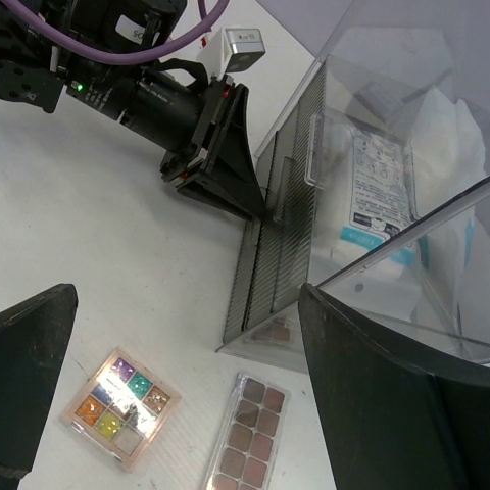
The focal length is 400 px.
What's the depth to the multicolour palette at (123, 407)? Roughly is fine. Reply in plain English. It's 328 millimeters away.
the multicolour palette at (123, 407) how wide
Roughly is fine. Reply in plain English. Somewhere near 69 millimeters.
